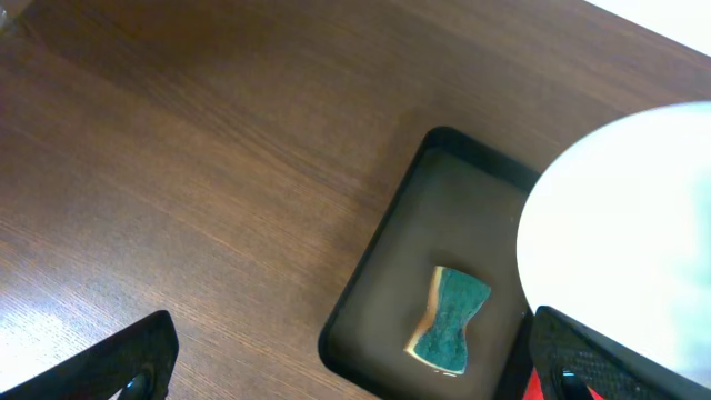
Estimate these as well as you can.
If the gripper's shell got scuffed by the green sponge, which side, left or right in the camera's view, would the scuff most likely be on?
Answer:
right
Would shifting the gripper to the left, as the camera sees it, shrink its sideways misalignment with the green sponge?
Answer:
no
